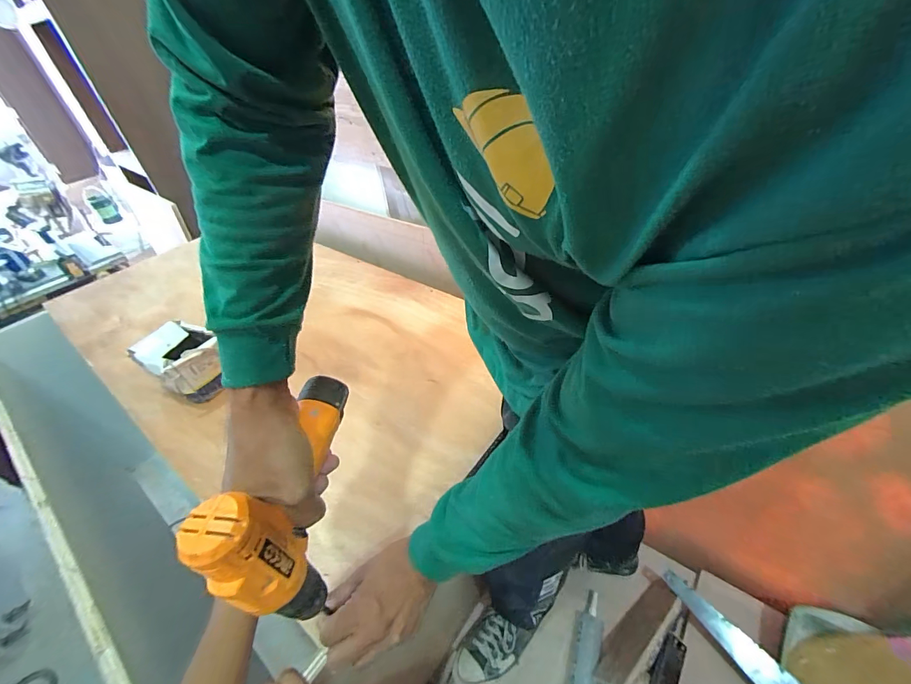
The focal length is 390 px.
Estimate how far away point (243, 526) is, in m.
0.339
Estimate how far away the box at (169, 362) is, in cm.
74.3
